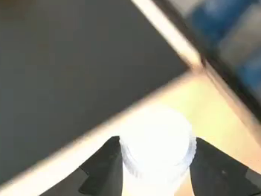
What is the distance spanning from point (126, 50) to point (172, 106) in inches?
3.75

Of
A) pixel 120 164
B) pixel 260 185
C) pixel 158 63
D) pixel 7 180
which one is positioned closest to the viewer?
pixel 260 185

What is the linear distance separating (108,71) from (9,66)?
0.098m

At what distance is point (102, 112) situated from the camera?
229 millimetres

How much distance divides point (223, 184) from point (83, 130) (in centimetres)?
16.8

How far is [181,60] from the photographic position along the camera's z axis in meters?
0.253

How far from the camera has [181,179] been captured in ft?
0.326

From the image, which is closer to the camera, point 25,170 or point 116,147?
point 116,147

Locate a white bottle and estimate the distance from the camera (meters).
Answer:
(156,156), 0.091 meters

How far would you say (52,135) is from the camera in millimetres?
218

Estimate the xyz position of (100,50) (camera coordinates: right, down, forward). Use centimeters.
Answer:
(-3.1, -4.8, 25.1)

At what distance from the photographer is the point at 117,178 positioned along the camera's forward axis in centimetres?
8.3

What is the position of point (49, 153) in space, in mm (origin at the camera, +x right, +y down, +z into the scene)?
(-72, 49, 212)

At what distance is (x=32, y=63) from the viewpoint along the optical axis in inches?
9.50

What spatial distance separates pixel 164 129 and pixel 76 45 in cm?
18.2

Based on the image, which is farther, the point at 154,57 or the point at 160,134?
the point at 154,57

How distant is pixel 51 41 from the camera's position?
25.1 cm

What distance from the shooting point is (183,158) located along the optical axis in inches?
3.58
